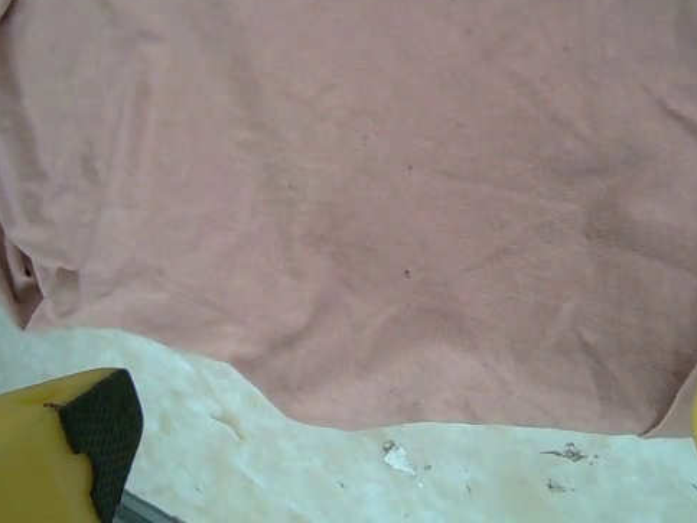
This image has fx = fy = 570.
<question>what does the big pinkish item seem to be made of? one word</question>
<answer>fabric</answer>
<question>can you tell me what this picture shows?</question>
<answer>a wrinkled pink cloth is spread over a pale, worn surface, with a yellow gripper finger with a dark tip at the lower left.</answer>
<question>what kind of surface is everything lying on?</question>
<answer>a pale, scuffed, marked surface</answer>
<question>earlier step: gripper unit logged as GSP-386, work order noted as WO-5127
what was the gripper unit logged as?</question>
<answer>GSP-386</answer>
